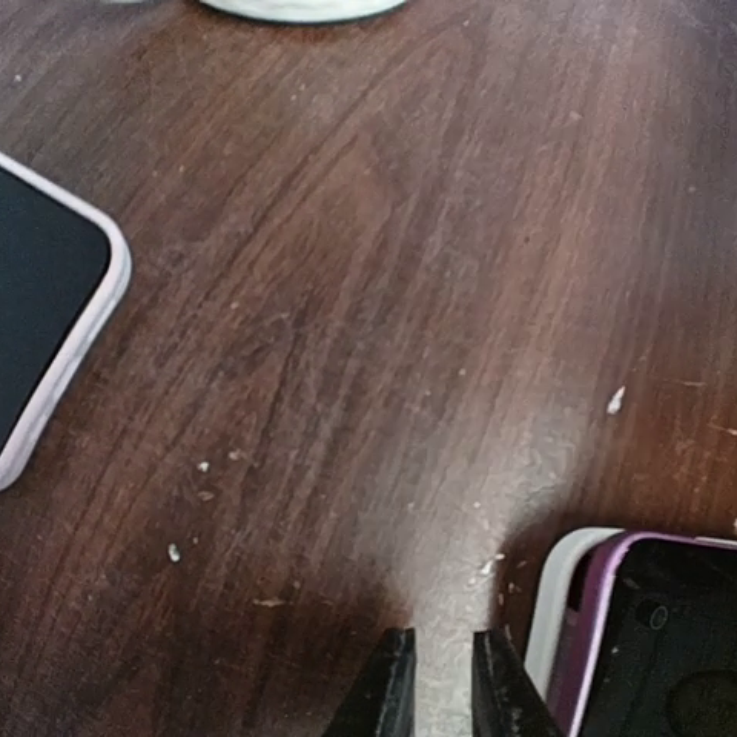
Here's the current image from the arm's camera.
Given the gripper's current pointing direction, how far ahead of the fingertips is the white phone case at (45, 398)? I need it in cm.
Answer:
2.0cm.
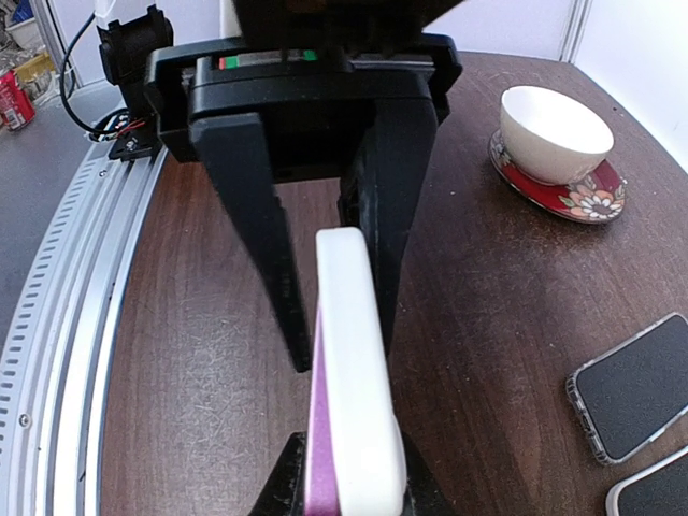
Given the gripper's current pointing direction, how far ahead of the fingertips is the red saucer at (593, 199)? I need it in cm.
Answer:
24.5cm.
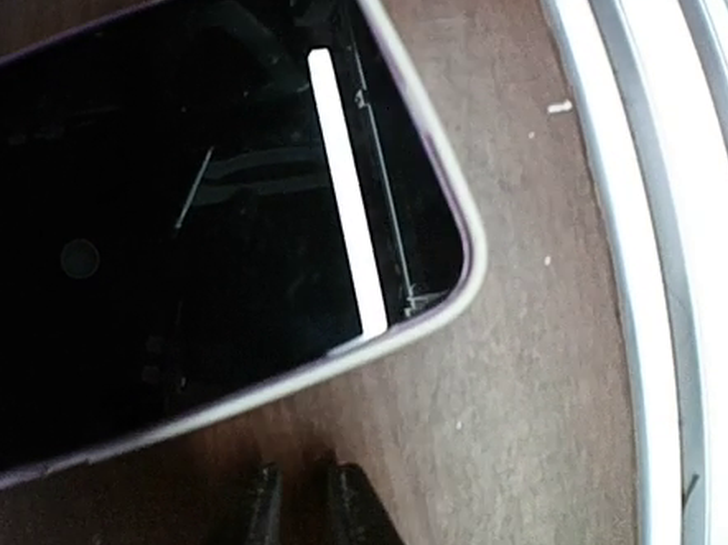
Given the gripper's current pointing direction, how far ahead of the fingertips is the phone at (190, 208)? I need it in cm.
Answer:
2.5cm.
